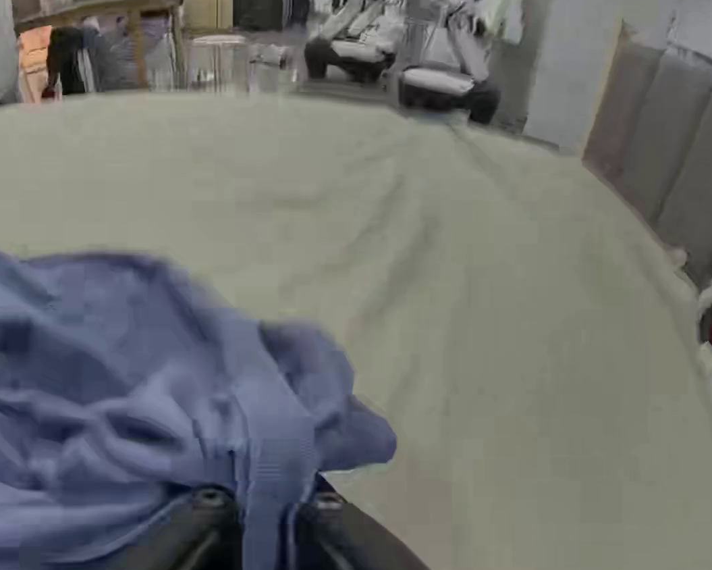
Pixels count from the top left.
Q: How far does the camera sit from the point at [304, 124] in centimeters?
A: about 63.3 cm
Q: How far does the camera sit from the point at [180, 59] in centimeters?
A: about 181.2 cm
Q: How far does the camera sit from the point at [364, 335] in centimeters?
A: about 28.8 cm
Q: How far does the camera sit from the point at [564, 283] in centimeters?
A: about 40.2 cm
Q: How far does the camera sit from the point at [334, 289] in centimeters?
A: about 31.9 cm
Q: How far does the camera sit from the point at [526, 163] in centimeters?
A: about 69.8 cm
